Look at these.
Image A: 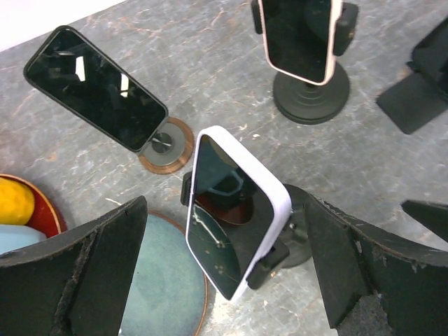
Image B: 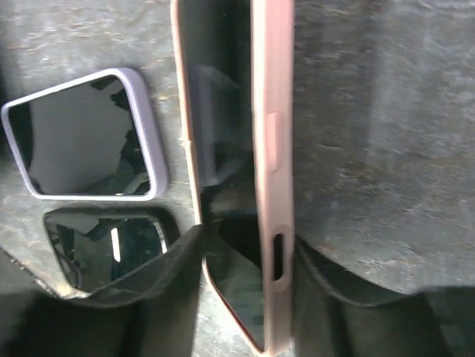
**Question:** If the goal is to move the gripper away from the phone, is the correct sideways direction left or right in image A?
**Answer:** Right

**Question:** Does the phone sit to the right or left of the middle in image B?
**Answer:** Left

